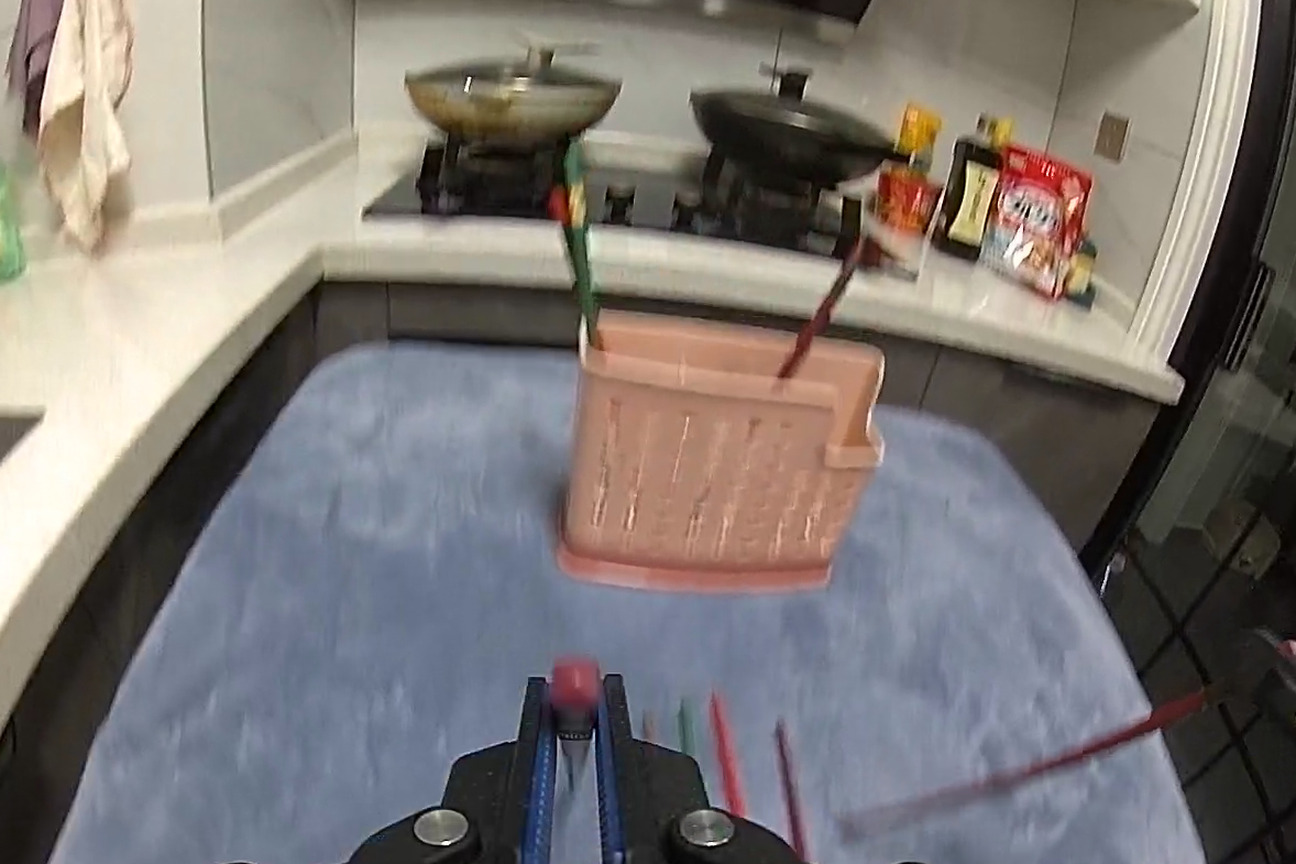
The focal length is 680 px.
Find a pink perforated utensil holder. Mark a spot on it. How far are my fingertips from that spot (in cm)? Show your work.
Where the fingertips would meet: pixel (572, 696), depth ≈ 13.1 cm
Pink perforated utensil holder: pixel (715, 473), depth ≈ 36.9 cm
Forward = object depth - fingertip depth = 36.9 - 13.1 = 23.8 cm
Right of the fingertips ≈ 7.8 cm
Down from the fingertips ≈ -6.0 cm
Total distance = sqrt(forward^2 + right^2 + down^2) = sqrt(23.8^2 + 7.8^2 + (-6.0)^2) = 25.8 cm
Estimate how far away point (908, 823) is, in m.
0.304
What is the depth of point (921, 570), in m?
0.459
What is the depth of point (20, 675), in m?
0.276
